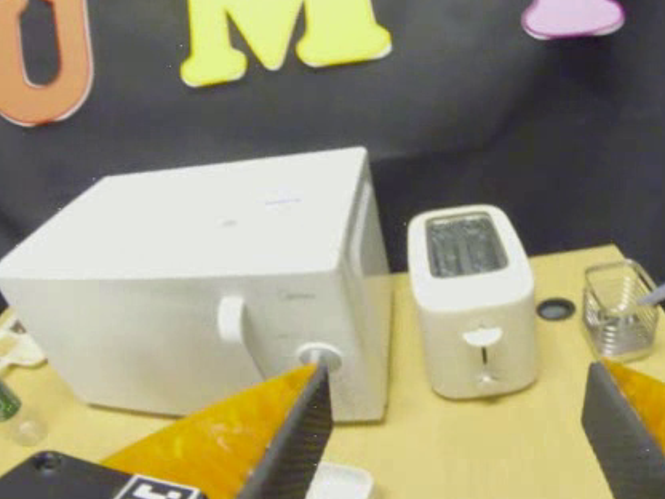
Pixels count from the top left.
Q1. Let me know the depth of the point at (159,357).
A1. Roughly 0.515 metres

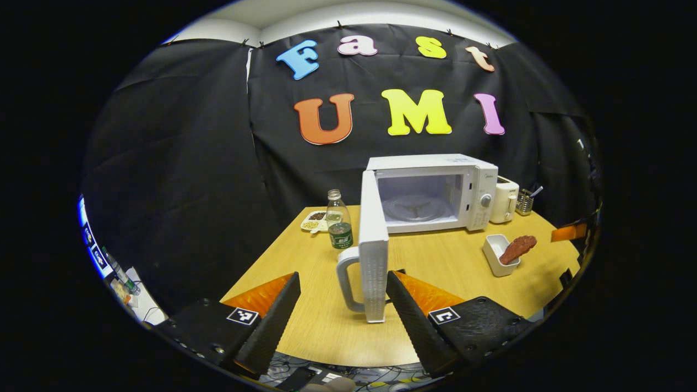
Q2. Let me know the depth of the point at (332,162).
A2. Roughly 0.825 metres

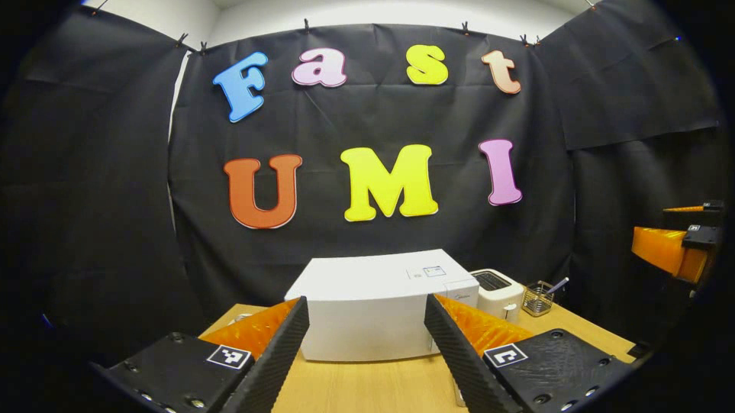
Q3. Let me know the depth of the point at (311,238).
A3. Roughly 0.816 metres

